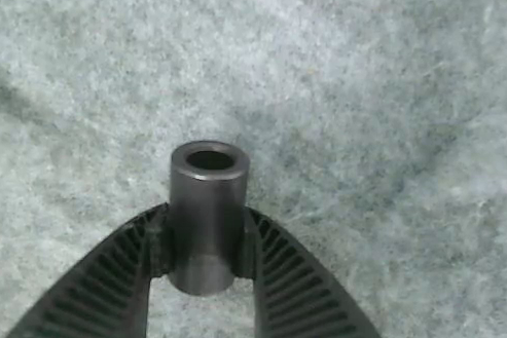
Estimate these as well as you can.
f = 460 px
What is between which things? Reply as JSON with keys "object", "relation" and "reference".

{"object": "dark grey hollow cylinder", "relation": "between", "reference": "two ribbed gripper fingers"}

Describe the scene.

A gripper with two dark, ribbed fingers holds a dark grey hollow cylinder, its open end visible at the top. Behind it is a mottled grey-green surface with nothing else on it.

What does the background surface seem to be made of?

It seems to be made of a felt-like fabric.

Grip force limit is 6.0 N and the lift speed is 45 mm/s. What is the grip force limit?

The grip force limit is 6.0 N.

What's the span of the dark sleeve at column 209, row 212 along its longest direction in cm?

4.1 centimeters end to end.

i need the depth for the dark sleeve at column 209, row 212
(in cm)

Maybe 11.1 centimeters.

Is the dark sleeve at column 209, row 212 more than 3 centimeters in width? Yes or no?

No.

